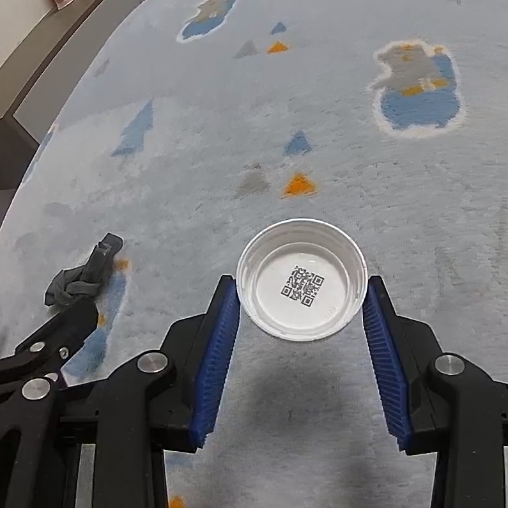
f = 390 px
Prompt: What's the minimum gripper opening that fits around the small white plastic cup? Answer in m. Return JSON.
Response: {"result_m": 0.041}

Prompt: Work out how far the small white plastic cup is from the camera's viewpoint. Answer in m. Return JSON.
Response: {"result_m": 0.128}

